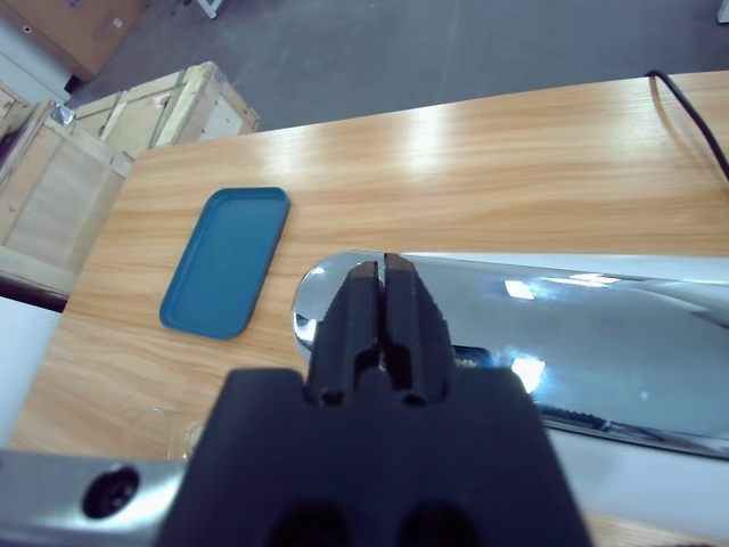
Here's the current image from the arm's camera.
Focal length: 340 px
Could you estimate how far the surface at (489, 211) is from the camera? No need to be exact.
388 mm
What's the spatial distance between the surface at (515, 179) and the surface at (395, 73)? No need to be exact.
1598 mm
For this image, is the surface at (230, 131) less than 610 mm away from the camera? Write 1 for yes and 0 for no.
0
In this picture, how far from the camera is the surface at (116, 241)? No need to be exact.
660 mm
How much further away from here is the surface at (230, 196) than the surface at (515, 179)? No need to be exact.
186 mm
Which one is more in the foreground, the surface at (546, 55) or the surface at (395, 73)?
The surface at (546, 55)
